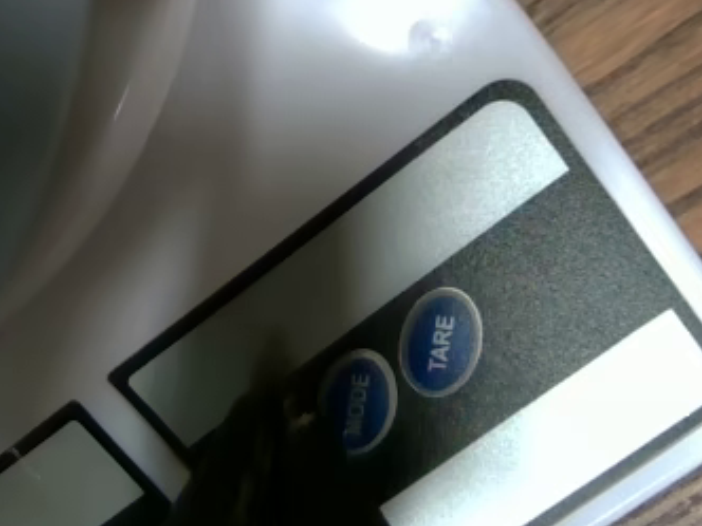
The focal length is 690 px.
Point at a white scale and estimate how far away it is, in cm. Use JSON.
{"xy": [352, 159], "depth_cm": 8.9}
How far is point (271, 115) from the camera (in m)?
0.089
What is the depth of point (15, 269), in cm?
9.2
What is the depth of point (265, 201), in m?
0.090
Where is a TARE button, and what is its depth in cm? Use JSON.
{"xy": [440, 334], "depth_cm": 9.2}
